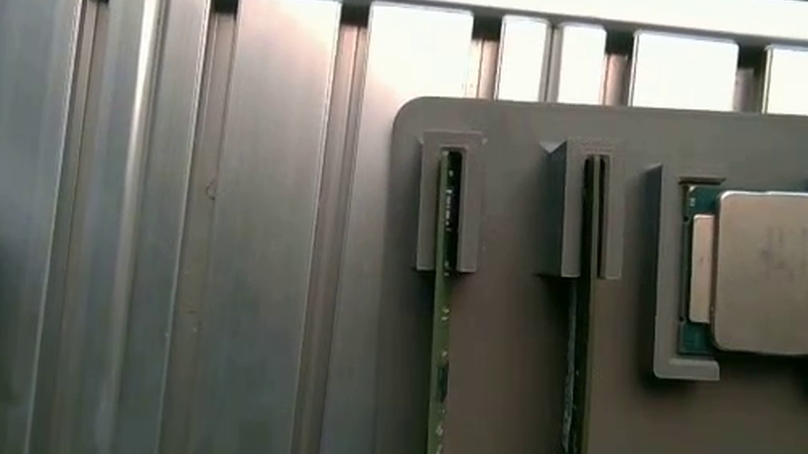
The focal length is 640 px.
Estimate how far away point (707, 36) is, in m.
0.19
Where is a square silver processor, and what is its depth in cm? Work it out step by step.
Location: (787, 247)
Edge pixels: (783, 355), (788, 194)
Size in the image = √((788 - 783)² + (355 - 194)²) = 161 px
Physical size ≈ 4.2 cm
Depth = focal length · physical size / size in the image = 640 · 4.2 / 161 = 16.7 cm
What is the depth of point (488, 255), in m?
0.18
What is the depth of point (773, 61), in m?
0.19
